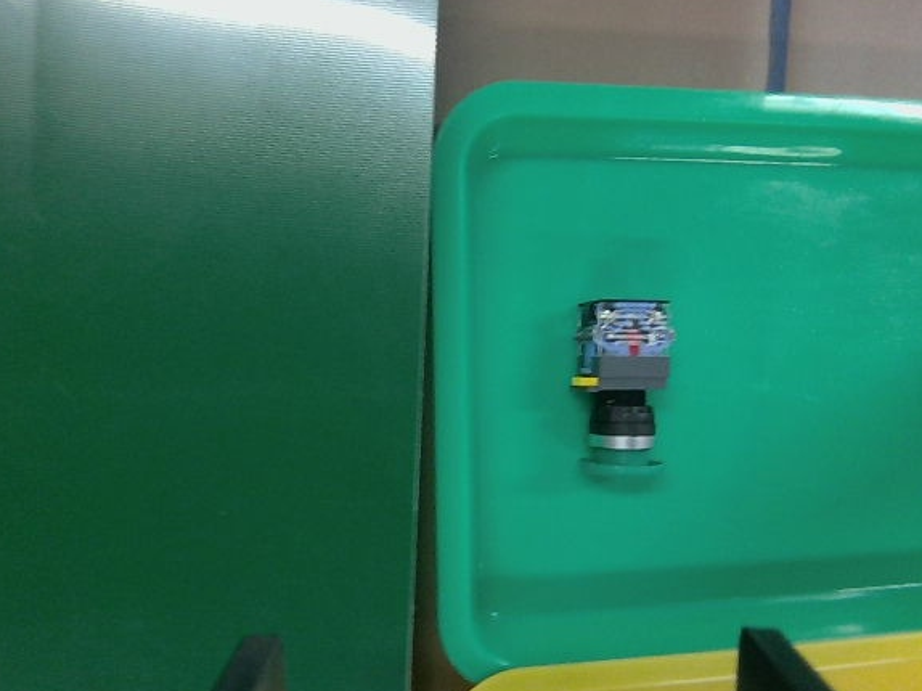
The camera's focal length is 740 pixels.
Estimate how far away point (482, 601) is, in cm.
34.5
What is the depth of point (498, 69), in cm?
33.3
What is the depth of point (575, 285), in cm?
34.4
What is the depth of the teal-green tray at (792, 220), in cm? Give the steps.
Actual size ≈ 25.0 cm
Edges: (697, 92), (697, 650)
Apparent size = 650 − 92 = 558 px
Depth = focal length × actual size / apparent size = 740 × 25.0 / 558 = 33.2 cm
